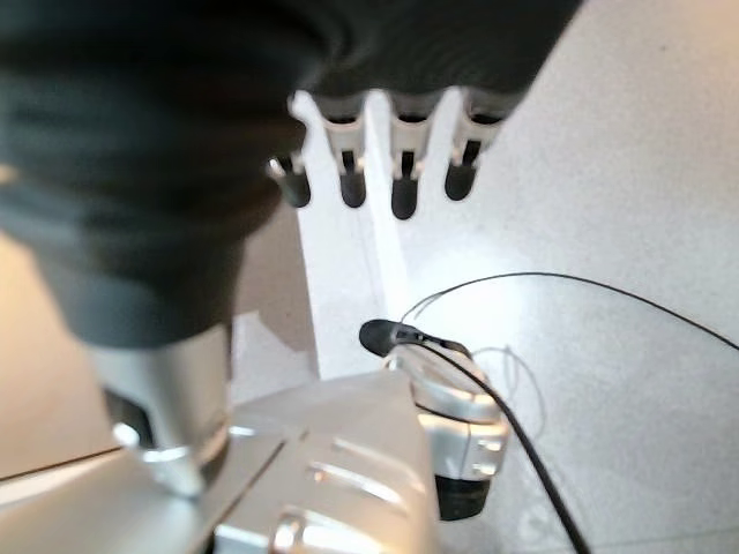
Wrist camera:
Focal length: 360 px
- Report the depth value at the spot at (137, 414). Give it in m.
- It's 0.074 m away.
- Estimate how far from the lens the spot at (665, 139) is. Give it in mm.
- Maybe 586 mm.
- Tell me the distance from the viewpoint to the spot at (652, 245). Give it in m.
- That's 0.561 m.
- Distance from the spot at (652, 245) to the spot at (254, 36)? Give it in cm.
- About 69.9 cm, straight-line.
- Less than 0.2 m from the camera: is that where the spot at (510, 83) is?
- Yes
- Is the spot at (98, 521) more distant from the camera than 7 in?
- No
